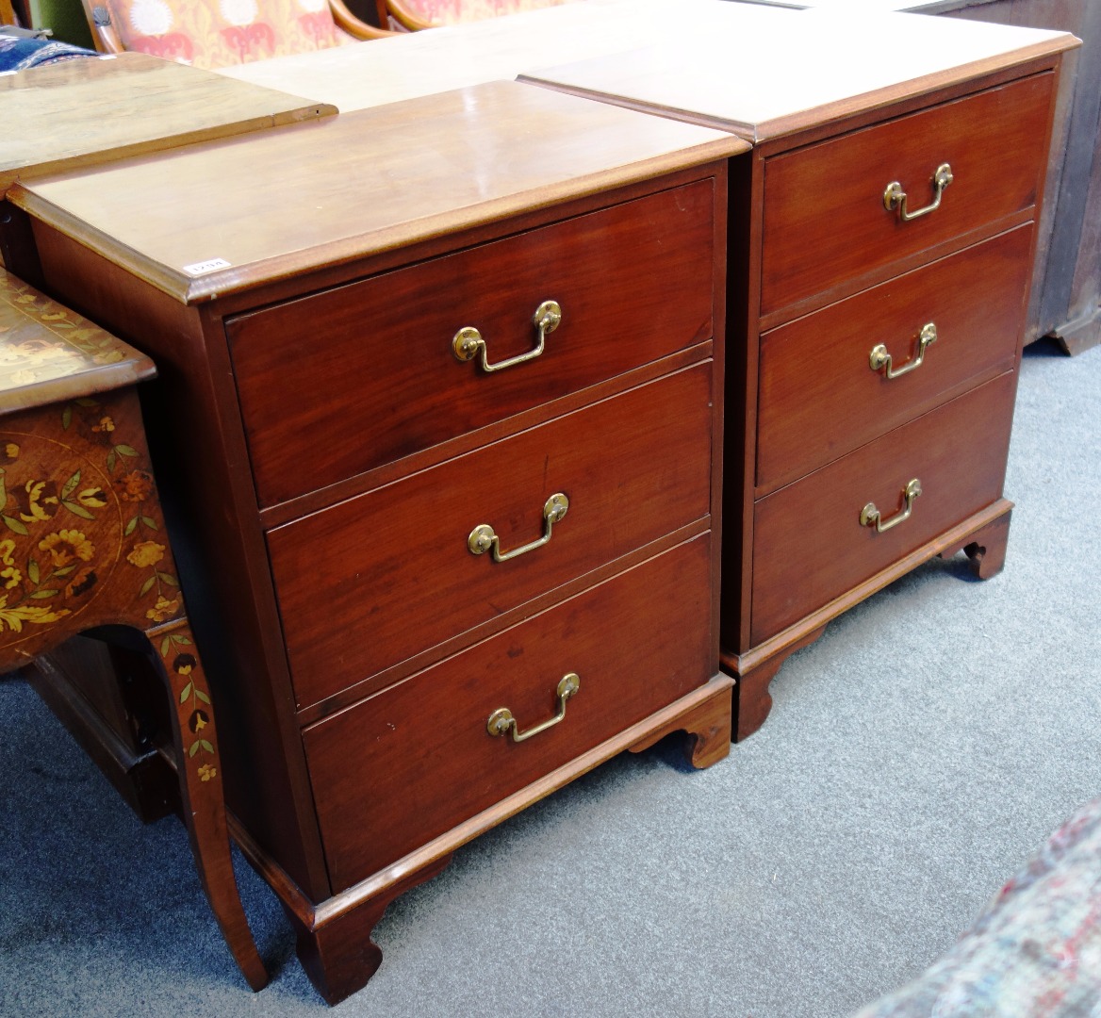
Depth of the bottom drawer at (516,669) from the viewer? 1837 mm
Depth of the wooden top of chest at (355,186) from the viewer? 1652 mm
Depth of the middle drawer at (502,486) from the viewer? 1734 mm
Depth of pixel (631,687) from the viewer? 1971 mm
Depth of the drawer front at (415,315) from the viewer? 1596 mm
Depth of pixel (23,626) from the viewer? 1539 mm
